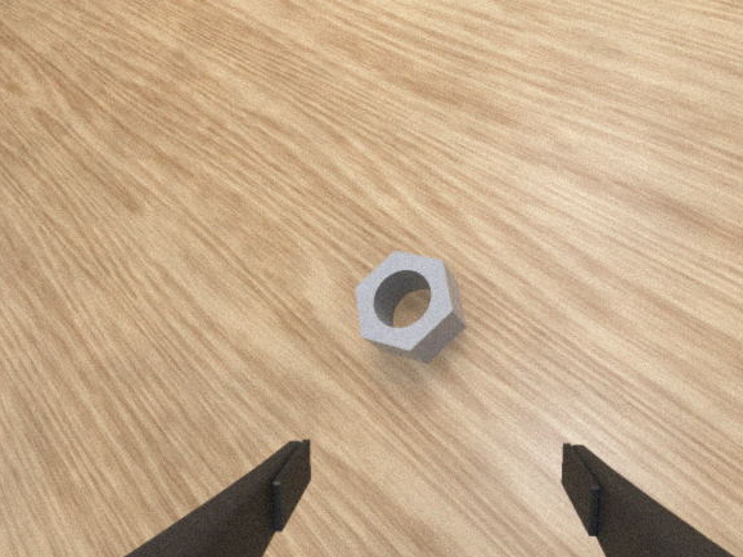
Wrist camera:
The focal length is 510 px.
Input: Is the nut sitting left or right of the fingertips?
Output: Left.
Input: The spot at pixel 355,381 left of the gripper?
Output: Yes.
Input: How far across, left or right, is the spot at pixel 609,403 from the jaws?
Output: 62 mm to the right.
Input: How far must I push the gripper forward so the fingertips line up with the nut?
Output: About 92 mm.
